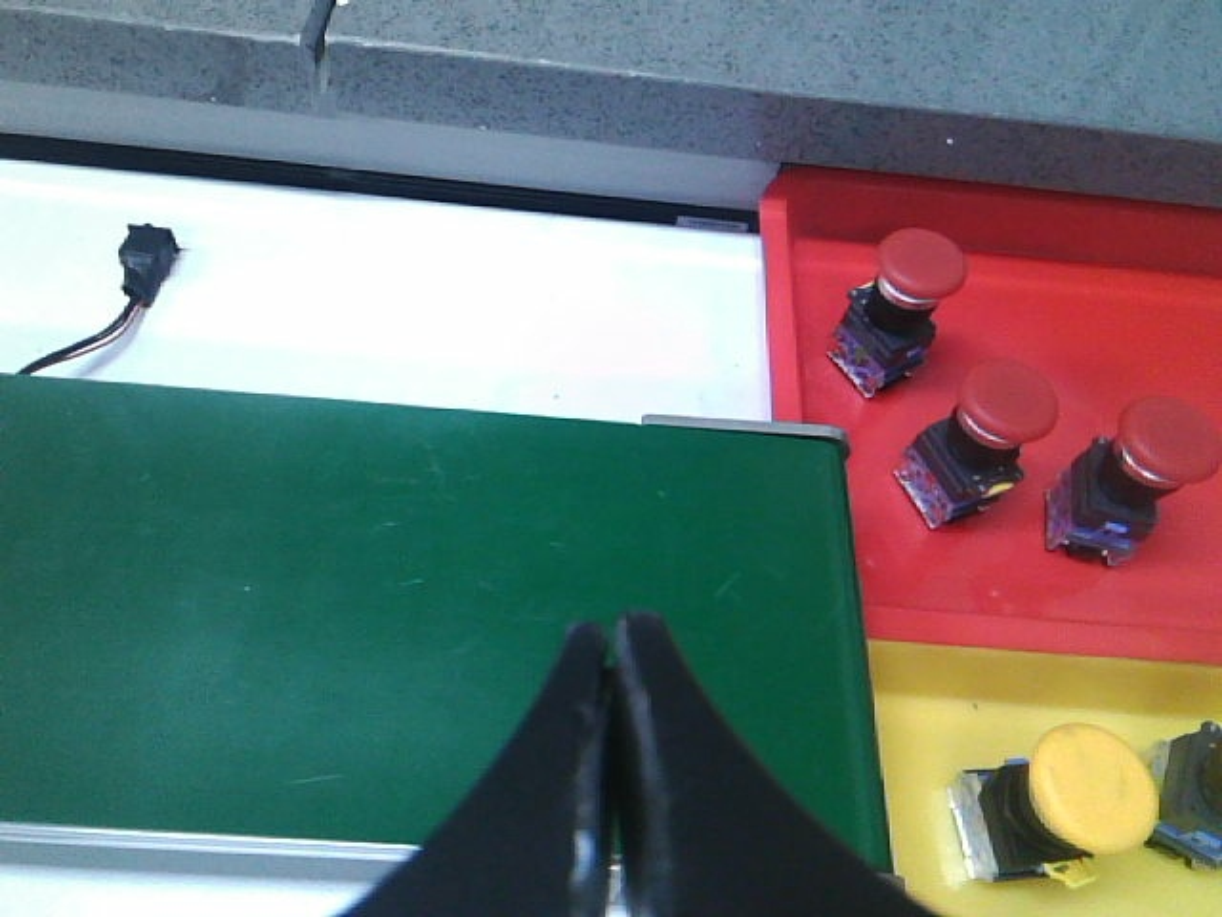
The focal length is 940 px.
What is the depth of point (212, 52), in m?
0.414
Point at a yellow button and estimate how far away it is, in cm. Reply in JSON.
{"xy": [1093, 788], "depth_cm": 28.1}
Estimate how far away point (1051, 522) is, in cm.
40.8
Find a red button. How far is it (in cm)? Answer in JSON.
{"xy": [1169, 438], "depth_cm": 35.3}
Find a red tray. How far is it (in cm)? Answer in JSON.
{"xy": [1096, 291], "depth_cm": 49.9}
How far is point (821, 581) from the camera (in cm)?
32.1
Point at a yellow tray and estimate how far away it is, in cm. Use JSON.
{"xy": [957, 707], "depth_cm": 36.9}
